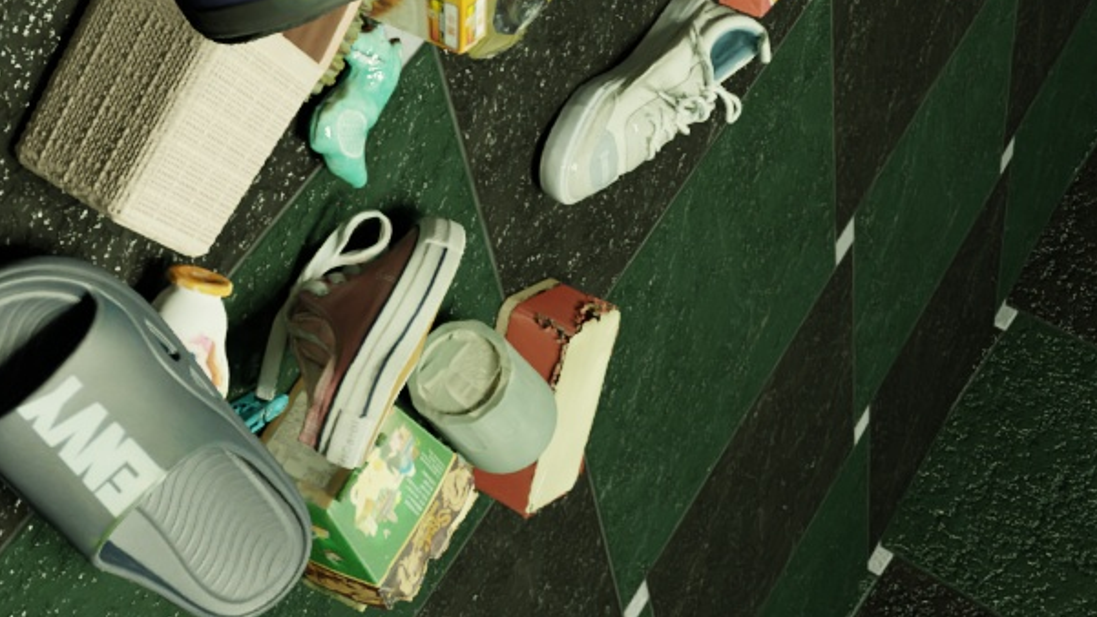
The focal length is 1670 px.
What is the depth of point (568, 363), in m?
1.26
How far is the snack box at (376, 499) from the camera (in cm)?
105.4
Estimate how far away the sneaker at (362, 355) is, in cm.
101.0
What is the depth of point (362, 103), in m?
0.96
